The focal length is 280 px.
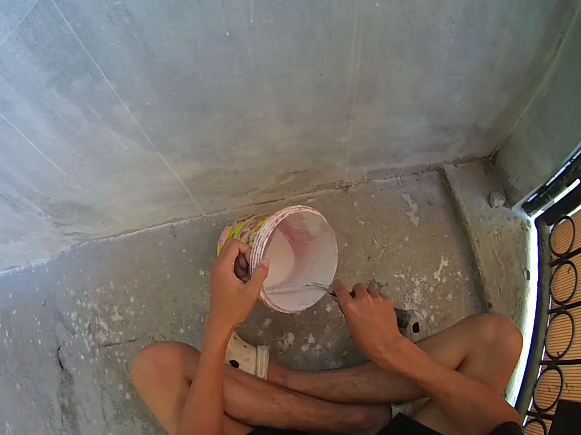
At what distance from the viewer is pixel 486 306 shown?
515mm

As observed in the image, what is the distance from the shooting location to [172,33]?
0.25 meters

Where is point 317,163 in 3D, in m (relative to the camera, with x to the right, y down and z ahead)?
(0.054, -0.105, 0.548)

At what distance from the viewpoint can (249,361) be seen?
460mm

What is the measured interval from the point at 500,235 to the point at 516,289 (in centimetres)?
14.0

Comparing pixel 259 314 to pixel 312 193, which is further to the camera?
pixel 312 193

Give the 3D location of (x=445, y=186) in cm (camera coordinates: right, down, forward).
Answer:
(39.7, -8.3, 64.2)

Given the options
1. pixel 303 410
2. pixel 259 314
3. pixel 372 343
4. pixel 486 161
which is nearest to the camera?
pixel 372 343

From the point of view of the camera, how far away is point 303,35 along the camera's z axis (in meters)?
0.29

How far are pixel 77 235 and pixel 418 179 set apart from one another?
0.89 metres

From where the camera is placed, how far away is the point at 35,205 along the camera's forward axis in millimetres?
427

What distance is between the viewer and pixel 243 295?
366 mm

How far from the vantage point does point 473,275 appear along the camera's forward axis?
1.844 feet

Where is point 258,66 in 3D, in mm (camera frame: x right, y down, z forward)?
(-35, -194, 324)

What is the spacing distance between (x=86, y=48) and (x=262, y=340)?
59.7cm

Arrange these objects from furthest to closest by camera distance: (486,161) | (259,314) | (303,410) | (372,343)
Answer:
1. (486,161)
2. (259,314)
3. (303,410)
4. (372,343)

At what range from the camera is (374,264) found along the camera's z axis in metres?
0.59

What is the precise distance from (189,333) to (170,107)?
0.47 m

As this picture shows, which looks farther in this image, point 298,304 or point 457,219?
point 457,219

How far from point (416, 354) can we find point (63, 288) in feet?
2.88

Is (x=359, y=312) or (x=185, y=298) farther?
(x=185, y=298)

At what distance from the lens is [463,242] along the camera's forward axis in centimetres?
59.2

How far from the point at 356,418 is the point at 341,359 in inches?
5.52
